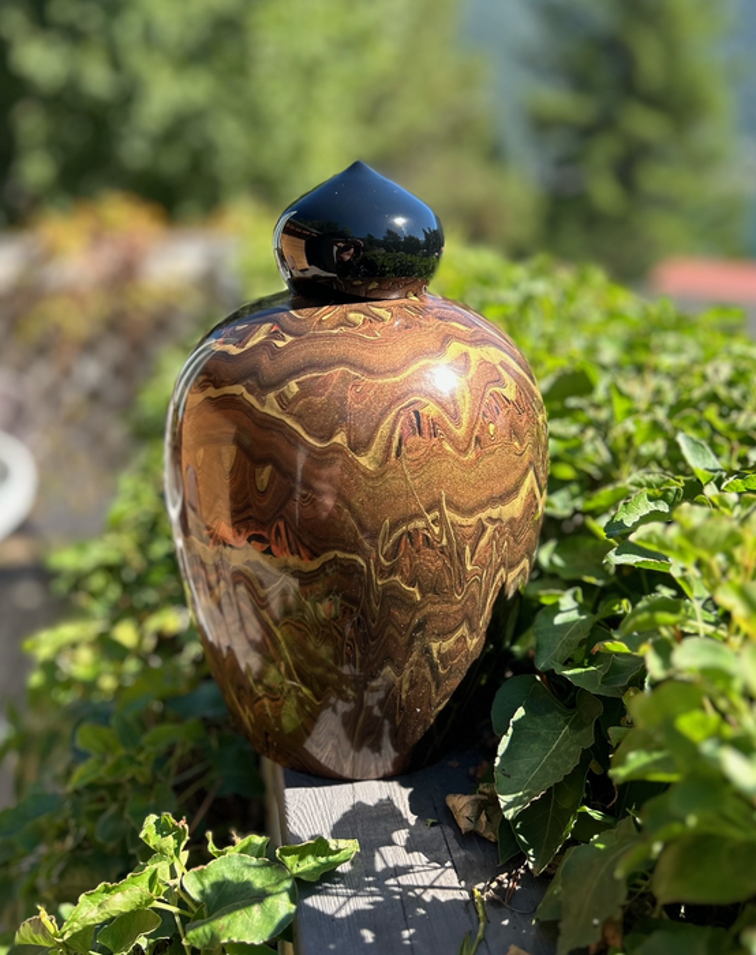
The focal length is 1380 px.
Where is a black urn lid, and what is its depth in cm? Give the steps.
Pixel: (358, 239)
Edges: (273, 240), (442, 238)
Span in the image = sqrt((442 - 273)^2 + (240 - 238)^2) = 169 px
Actual span: about 7.8 cm
Distance from the camera = focal length * actual span / span in the image = 1380 * 7.8 / 169 = 63.7 cm
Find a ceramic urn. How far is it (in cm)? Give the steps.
Pixel: (352, 485)
Edges: (330, 774), (369, 168)
Span in the image = sqrt((369 - 330)^2 + (774 - 168)^2) = 607 px
Actual span: about 27.5 cm
Distance from the camera = focal length * actual span / span in the image = 1380 * 27.5 / 607 = 62.5 cm
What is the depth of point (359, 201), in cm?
63.2
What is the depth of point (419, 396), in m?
0.600
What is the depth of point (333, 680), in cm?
63.5
